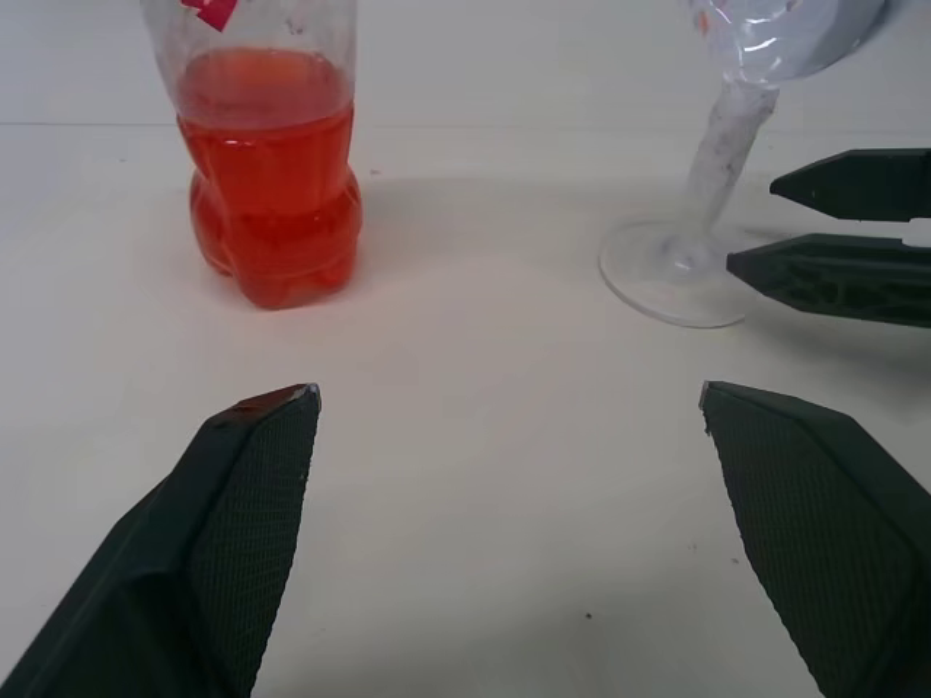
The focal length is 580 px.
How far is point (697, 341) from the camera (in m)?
0.222
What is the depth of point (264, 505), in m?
0.076
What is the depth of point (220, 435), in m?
0.074
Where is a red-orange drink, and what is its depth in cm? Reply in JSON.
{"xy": [266, 112], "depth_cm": 16.2}
